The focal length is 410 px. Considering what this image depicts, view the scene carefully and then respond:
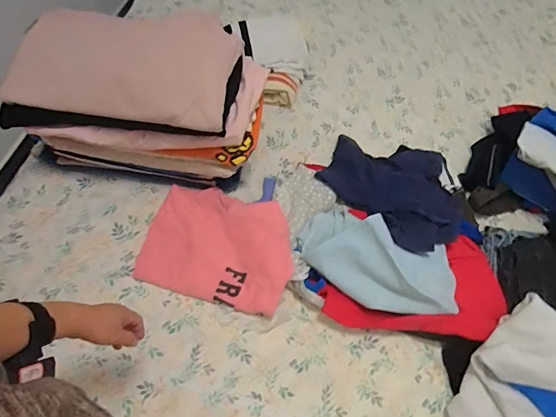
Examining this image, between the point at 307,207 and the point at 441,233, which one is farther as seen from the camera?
the point at 307,207

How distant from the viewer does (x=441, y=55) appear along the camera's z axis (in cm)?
139.4

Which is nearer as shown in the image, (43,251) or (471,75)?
(43,251)

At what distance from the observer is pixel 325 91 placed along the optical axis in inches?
49.83

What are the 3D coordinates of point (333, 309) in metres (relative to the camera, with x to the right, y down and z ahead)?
(0.120, 0.220, 0.893)

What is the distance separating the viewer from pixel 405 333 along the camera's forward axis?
3.022 feet

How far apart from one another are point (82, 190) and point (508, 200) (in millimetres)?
1111

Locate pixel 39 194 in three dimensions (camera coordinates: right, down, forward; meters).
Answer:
(-0.618, -0.036, 1.060)

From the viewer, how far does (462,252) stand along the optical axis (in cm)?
92.9

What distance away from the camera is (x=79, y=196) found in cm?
105.7

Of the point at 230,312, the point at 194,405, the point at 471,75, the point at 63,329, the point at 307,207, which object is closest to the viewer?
the point at 63,329

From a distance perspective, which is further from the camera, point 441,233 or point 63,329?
point 441,233

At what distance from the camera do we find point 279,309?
0.927m

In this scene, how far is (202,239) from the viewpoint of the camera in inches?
38.29

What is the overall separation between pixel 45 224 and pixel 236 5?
962 mm

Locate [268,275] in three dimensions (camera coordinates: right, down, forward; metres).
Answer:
(-0.021, 0.151, 0.932)

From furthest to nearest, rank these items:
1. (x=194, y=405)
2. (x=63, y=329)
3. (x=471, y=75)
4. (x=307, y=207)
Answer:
(x=471, y=75) > (x=307, y=207) > (x=194, y=405) > (x=63, y=329)

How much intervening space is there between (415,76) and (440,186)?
0.484 m

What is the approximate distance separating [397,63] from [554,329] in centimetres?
92.0

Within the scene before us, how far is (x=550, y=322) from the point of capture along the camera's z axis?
0.795 meters

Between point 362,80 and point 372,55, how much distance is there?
12.0cm

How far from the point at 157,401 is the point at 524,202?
3.343ft

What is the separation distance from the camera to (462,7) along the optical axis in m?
1.503
